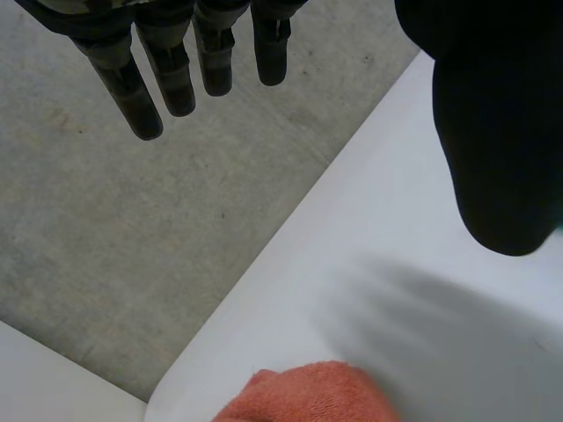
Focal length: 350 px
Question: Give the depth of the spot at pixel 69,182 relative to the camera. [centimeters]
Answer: Depth: 57.2 centimeters.

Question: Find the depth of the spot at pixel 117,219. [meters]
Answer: That's 0.597 meters.

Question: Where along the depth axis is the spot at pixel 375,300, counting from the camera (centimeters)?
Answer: It's about 28.6 centimeters away.

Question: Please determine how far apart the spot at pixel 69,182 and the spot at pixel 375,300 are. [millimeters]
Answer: Around 533 millimeters.

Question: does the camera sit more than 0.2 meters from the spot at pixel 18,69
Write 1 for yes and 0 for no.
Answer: 1

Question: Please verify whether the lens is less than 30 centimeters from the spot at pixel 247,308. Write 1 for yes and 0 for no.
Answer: 0

